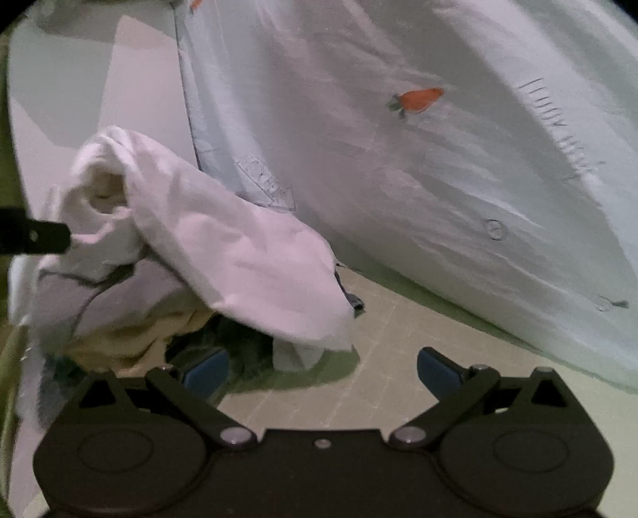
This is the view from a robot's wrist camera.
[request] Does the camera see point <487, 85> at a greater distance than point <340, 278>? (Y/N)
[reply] N.
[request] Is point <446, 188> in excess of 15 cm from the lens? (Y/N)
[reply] Y.
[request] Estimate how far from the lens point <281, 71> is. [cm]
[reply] About 35.4 cm from the camera.
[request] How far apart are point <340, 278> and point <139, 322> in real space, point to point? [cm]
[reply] It's about 31.3 cm.
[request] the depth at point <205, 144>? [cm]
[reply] Maybe 53.6 cm.
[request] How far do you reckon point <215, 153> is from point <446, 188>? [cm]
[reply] The distance is about 44.7 cm.
